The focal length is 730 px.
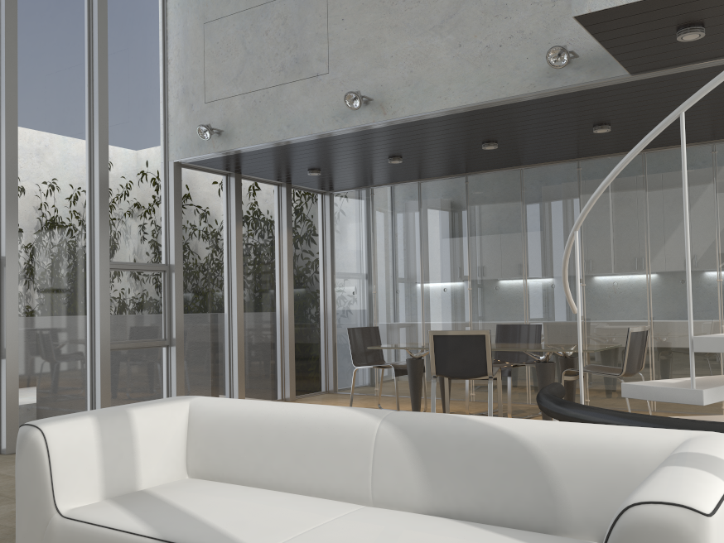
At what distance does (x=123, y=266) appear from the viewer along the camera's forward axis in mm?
7090

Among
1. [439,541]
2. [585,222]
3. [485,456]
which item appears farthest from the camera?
[585,222]

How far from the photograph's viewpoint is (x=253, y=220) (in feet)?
28.7

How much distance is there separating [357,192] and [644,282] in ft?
12.3

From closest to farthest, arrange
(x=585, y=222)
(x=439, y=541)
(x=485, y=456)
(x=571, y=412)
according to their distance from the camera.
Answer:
(x=439, y=541) < (x=485, y=456) < (x=571, y=412) < (x=585, y=222)

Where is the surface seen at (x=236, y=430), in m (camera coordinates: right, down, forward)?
(-0.56, 0.71, 3.25)

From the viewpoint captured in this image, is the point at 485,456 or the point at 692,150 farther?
the point at 692,150

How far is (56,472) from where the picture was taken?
286 centimetres

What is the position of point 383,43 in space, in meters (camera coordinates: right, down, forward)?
(0.18, -1.92, 6.20)

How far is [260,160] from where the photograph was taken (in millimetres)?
7700

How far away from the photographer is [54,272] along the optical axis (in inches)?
256

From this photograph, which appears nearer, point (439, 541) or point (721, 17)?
point (439, 541)

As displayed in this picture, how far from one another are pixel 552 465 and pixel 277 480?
1.19 meters

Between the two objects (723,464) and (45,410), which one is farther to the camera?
(45,410)

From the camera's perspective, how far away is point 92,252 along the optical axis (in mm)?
6815

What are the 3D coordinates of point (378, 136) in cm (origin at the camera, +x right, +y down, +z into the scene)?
(15, -123, 675)

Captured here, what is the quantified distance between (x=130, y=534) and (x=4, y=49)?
16.3ft

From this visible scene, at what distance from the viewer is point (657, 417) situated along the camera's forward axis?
279 cm

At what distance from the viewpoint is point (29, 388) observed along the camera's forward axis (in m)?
6.25

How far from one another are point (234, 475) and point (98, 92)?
484cm

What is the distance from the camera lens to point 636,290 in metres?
7.69

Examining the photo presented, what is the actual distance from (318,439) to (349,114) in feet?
13.0

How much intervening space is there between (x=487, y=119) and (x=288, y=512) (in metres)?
4.34
